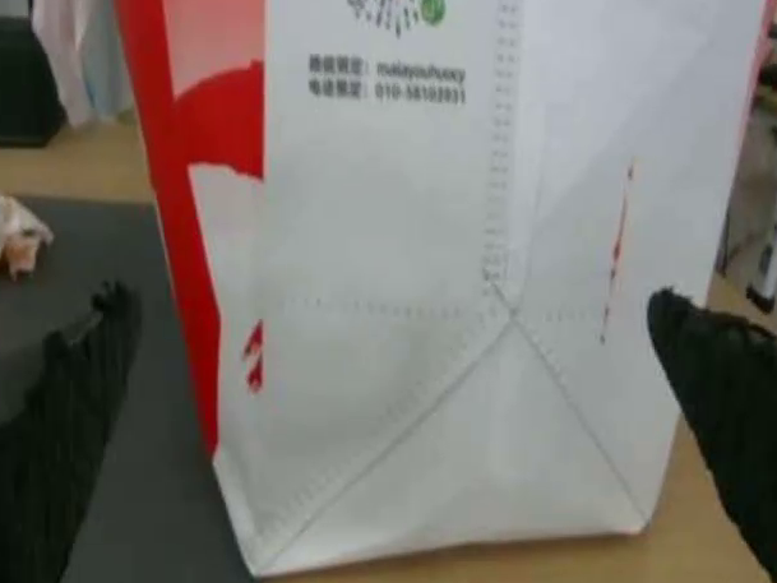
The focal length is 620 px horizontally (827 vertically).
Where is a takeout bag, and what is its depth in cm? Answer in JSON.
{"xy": [451, 234], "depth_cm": 23.7}
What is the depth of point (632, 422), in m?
0.279
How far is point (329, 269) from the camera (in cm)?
23.6
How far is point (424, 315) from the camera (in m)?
0.245
